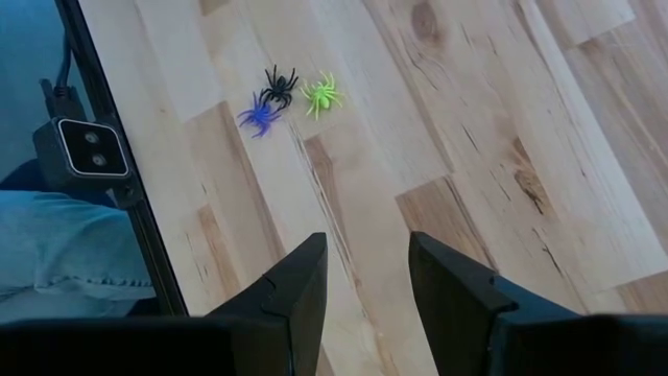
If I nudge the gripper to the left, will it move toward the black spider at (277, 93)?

Yes.

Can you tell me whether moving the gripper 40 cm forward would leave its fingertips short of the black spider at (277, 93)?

No.

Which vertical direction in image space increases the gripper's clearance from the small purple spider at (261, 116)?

down

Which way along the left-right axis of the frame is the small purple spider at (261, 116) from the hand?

left

